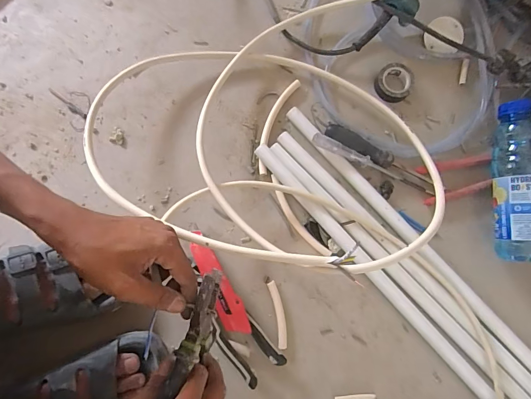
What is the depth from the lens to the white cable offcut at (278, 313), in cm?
47.4
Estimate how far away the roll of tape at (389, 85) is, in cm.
54.4
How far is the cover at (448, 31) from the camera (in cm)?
56.0
